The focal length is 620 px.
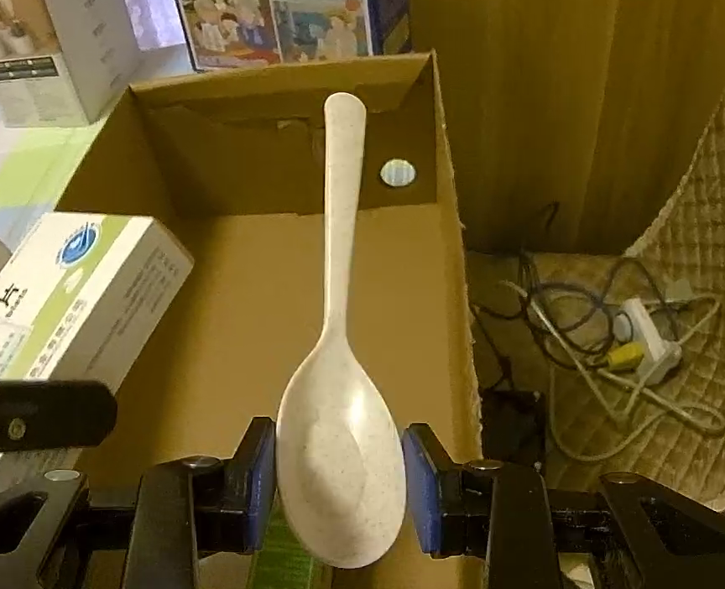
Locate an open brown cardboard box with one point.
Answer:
(451, 226)

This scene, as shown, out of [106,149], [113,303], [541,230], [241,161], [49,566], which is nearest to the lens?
[49,566]

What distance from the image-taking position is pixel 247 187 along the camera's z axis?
1.528ft

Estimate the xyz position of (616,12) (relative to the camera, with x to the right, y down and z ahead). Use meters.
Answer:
(0.321, -0.351, 0.686)

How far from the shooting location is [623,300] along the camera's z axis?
791 millimetres

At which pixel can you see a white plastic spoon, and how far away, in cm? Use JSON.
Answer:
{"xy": [342, 445], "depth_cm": 14.5}

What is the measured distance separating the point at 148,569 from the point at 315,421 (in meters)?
0.083

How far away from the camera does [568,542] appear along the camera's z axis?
3.39 inches

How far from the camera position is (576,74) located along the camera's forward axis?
2.476 feet

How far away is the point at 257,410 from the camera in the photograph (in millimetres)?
378

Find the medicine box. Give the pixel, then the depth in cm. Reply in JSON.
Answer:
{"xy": [74, 302], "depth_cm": 17.5}

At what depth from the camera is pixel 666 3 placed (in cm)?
67.2

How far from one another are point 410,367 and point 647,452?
0.447m

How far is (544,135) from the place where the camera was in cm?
83.0

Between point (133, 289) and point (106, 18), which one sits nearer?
point (133, 289)

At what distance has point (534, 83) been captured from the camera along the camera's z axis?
767mm

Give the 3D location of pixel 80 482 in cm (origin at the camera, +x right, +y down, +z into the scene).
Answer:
(-4.2, 2.9, 8.5)

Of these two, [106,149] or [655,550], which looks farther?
[106,149]

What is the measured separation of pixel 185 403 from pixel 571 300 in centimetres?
58.1

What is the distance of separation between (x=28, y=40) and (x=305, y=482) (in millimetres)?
589
